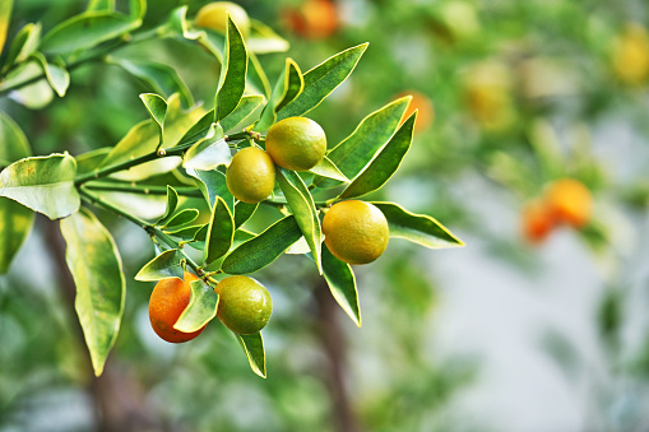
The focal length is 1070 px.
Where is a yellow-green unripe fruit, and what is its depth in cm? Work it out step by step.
Pixel: (356, 231)
Opposite edges: (325, 214), (385, 247)
Size in the image = √((385 − 325)² + (247 − 214)²) = 68 px
True size ≈ 3.1 cm
Depth = focal length × true size / size in the image = 1070 × 3.1 / 68 = 48.8 cm
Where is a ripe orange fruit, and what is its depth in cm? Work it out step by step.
Pixel: (171, 307)
Opposite edges: (168, 340), (174, 278)
Size in the image = √((174 − 168)² + (340 − 278)²) = 62 px
True size ≈ 2.9 cm
Depth = focal length × true size / size in the image = 1070 × 2.9 / 62 = 50.0 cm
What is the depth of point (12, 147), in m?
0.628
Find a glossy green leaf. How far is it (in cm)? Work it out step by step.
Pixel: (94, 282)
Opposite edges: (84, 209), (101, 372)
Size in the image = √((101 − 84)² + (372 − 209)²) = 164 px
True size ≈ 8.5 cm
Depth = focal length × true size / size in the image = 1070 × 8.5 / 164 = 55.5 cm
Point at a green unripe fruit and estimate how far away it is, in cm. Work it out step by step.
Pixel: (296, 143)
Opposite edges: (267, 139), (325, 147)
Size in the image = √((325 − 267)² + (147 − 139)²) = 59 px
True size ≈ 2.6 cm
Depth = focal length × true size / size in the image = 1070 × 2.6 / 59 = 47.2 cm
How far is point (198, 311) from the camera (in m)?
0.467
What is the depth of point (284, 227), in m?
0.490
